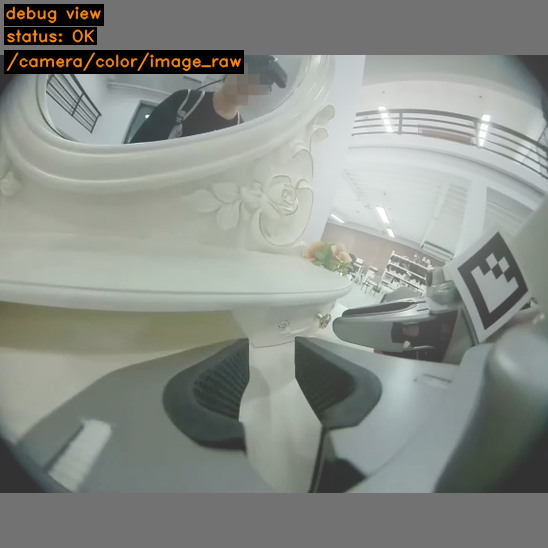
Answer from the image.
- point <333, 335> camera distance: 9.0 inches
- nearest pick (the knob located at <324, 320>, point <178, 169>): Point <178, 169>
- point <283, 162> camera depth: 7.4 inches
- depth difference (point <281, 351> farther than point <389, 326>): 2.5 inches
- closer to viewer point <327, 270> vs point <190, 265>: Point <190, 265>
